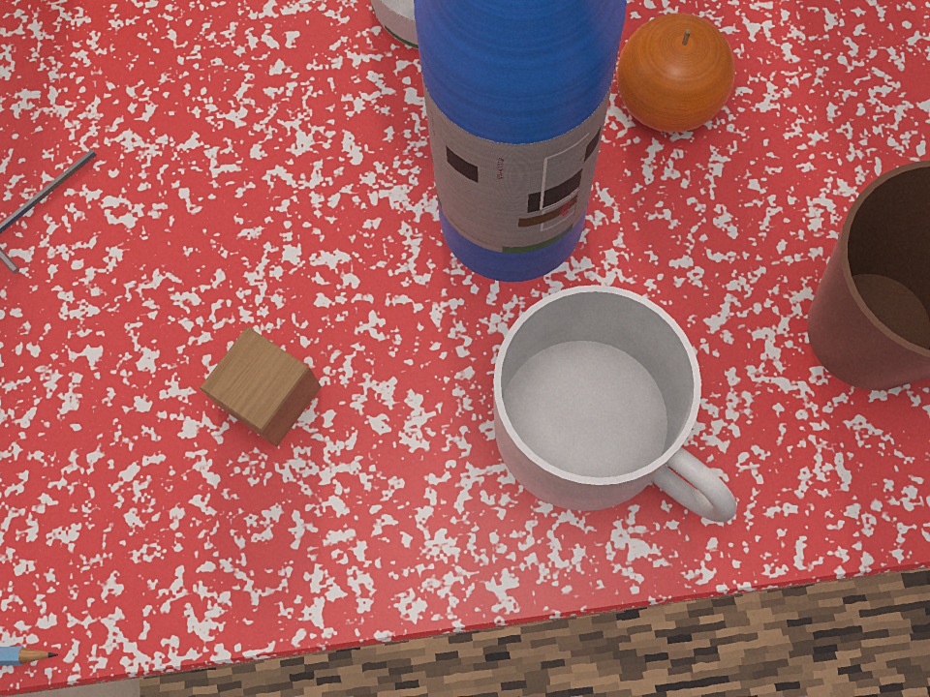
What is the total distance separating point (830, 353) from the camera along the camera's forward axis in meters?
0.502

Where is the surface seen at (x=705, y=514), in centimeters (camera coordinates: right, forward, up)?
(10.8, 47.2, -7.5)

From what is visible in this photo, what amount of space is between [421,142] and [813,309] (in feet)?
0.724

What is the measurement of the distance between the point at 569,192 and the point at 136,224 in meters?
0.242

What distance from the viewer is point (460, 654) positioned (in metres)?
1.192

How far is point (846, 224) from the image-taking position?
1.450ft

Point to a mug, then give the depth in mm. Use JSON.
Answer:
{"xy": [602, 404], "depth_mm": 518}

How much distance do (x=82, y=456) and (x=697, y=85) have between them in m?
0.355

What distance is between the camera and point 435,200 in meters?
0.557

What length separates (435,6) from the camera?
1.177 ft

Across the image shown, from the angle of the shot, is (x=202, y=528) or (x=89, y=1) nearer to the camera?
(x=202, y=528)

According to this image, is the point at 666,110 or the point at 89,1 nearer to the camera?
the point at 666,110

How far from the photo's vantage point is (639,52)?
1.720 ft

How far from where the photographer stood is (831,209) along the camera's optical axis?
0.549 meters

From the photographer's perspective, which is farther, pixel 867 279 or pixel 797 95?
pixel 797 95

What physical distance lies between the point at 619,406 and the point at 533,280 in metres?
0.080

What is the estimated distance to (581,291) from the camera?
459 millimetres

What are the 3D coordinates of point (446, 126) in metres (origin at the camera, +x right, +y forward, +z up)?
(-0.007, 0.411, 0.087)
